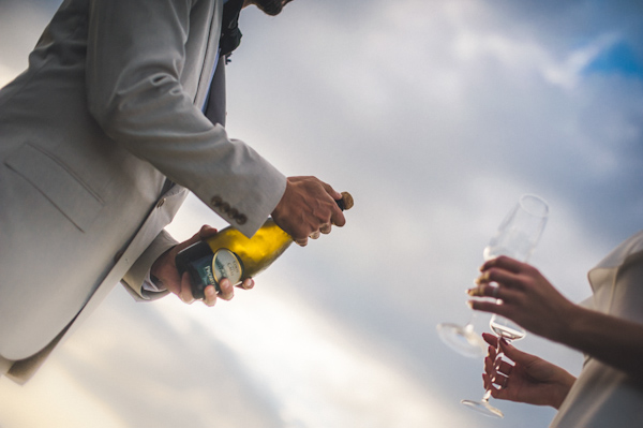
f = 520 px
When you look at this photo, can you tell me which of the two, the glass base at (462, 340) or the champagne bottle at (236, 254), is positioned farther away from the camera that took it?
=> champagne bottle
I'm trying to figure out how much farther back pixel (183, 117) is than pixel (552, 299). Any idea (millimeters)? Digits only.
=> 144
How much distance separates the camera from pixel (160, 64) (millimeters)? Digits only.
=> 612
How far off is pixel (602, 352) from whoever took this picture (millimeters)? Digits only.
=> 465
